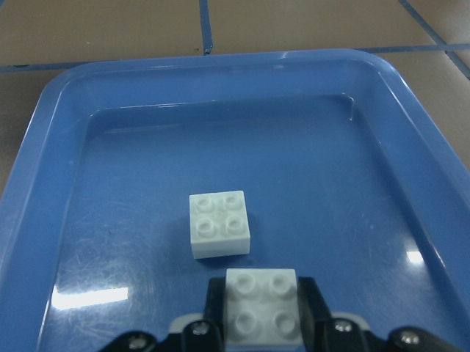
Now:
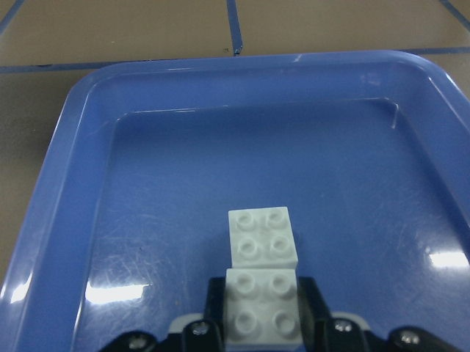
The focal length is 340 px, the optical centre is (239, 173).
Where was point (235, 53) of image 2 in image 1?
[205, 53]
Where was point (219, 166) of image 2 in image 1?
[185, 157]
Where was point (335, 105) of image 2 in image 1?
[296, 100]
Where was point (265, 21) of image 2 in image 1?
[235, 22]
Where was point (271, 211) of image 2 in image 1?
[228, 195]
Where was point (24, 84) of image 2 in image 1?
[1, 84]
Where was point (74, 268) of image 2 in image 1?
[46, 251]
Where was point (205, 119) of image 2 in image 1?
[174, 114]
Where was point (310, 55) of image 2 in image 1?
[271, 53]
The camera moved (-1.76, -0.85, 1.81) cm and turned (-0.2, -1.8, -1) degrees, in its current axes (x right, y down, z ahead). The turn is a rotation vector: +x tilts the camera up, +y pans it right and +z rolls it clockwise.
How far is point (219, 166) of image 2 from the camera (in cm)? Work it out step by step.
Match in image 1: (185, 157)
Lens distortion: small
Without the rotation = (185, 157) rotated by (0.2, 1.8, 1) degrees = (196, 155)
Parallax in x = 196 − 219 = -23 px
Pixels from centre = 196 − 239 = -43 px
Depth = (focal length × move right − pixels from centre × move ahead) ÷ parallax = (340 × (-1.76) − (-43) × 1.81) ÷ (-23) = (-598.4 − (-77.83)) ÷ (-23) = -520.57 ÷ (-23) = 22.6 cm
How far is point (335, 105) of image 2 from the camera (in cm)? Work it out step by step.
Match in image 1: (296, 100)
Lens distortion: small
Without the rotation = (296, 100) rotated by (0.2, 1.8, 1) degrees = (308, 99)
Parallax in x = 308 − 335 = -27 px
Pixels from centre = 308 − 239 = 69 px
Depth = (focal length × move right − pixels from centre × move ahead) ÷ parallax = (340 × (-1.76) − 69 × 1.81) ÷ (-27) = (-598.4 − 124.89) ÷ (-27) = -723.29 ÷ (-27) = 26.8 cm
